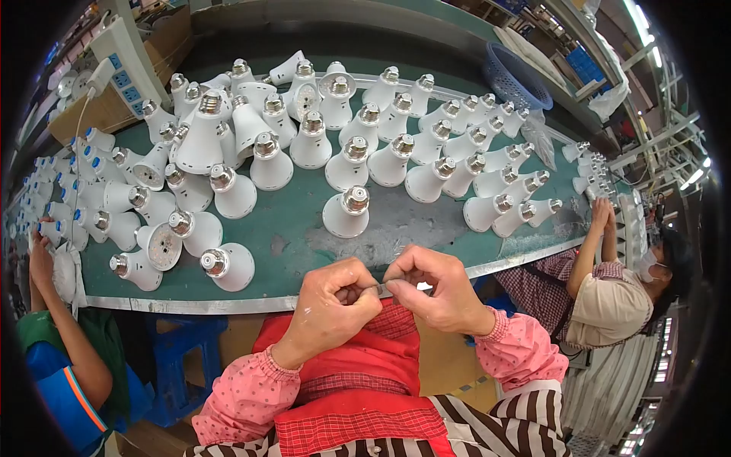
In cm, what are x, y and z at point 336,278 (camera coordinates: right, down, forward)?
(-2.4, 4.5, 22.6)

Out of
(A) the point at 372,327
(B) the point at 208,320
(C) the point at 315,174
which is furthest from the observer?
(B) the point at 208,320

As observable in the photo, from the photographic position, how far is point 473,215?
15.02 inches

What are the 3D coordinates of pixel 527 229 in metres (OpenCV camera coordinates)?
(0.371, -0.006, 0.426)

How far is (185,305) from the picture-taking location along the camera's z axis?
24.6 centimetres

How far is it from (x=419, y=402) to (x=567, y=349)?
67.5 cm

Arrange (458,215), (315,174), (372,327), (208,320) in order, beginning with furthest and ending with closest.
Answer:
(208,320) → (372,327) → (458,215) → (315,174)

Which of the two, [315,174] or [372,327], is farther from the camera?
[372,327]

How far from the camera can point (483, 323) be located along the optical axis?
224 millimetres

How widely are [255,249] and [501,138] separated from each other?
0.60 meters

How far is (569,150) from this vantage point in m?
0.58

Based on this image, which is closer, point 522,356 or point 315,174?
point 522,356

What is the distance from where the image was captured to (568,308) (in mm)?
485

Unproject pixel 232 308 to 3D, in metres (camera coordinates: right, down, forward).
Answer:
(-0.176, 0.104, 0.274)

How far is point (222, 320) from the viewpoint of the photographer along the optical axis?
86.1cm

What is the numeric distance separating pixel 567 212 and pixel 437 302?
24.73 inches

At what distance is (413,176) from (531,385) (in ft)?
1.28

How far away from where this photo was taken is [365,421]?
0.20 metres

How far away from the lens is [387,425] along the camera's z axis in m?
0.20

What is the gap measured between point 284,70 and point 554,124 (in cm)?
123.8

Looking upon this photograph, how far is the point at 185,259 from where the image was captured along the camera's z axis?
0.27 meters

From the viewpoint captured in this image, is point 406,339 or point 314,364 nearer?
point 314,364

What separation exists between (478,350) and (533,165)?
530 millimetres
